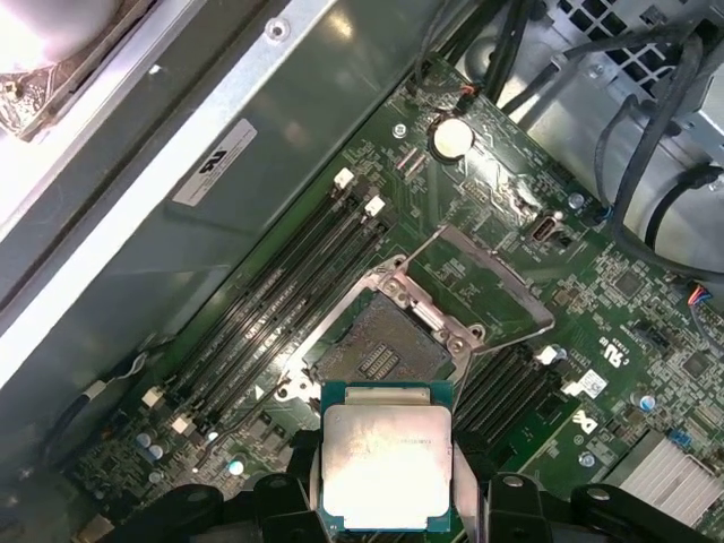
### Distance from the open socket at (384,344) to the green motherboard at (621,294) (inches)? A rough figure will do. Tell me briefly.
Roughly 5 in.

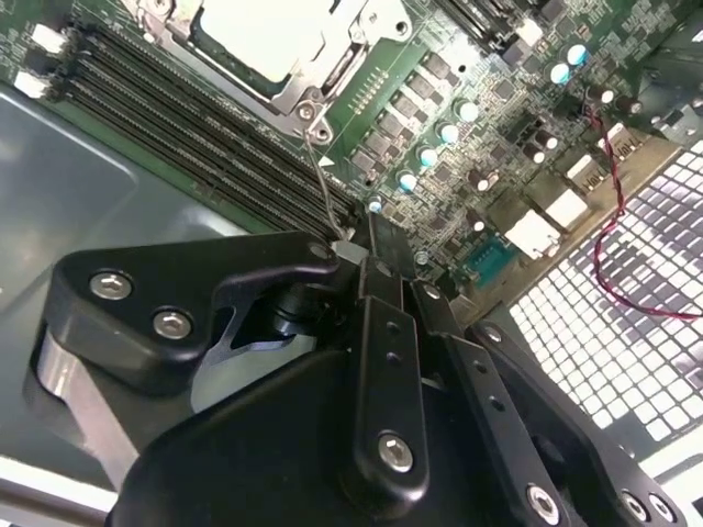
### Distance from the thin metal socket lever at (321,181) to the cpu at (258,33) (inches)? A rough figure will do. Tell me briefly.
Roughly 3 in.

